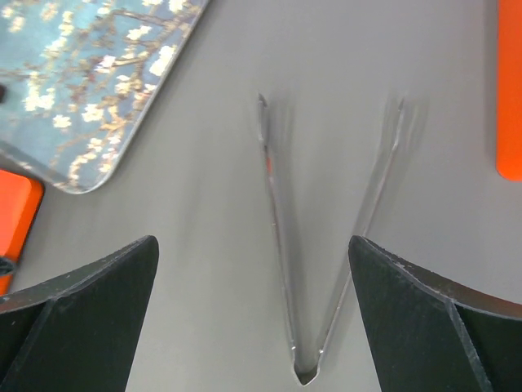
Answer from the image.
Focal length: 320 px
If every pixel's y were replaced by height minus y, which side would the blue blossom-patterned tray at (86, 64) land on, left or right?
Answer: left
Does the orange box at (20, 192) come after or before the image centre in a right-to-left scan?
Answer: after
